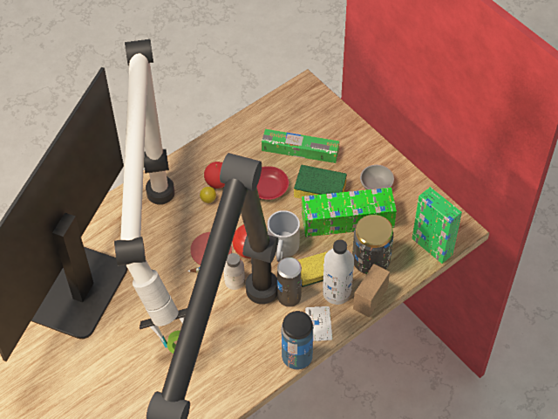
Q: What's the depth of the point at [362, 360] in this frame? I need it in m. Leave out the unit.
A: 3.51
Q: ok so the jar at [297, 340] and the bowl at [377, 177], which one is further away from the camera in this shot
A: bowl
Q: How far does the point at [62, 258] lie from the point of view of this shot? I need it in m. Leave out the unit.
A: 2.42
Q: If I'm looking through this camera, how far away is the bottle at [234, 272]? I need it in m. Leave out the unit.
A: 2.53
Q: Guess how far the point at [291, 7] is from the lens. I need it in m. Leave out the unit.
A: 4.38
